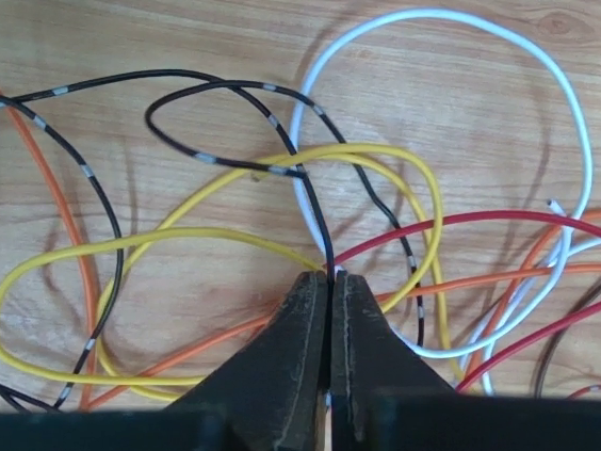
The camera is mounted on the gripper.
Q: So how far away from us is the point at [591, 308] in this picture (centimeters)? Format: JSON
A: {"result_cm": 18.4}
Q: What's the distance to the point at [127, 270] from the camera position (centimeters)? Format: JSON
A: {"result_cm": 16.8}
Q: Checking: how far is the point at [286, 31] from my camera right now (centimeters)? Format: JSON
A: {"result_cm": 15.5}
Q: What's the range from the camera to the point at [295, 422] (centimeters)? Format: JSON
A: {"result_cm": 7.4}
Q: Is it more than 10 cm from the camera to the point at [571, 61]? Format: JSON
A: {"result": true}
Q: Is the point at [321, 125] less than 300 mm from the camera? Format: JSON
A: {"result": true}
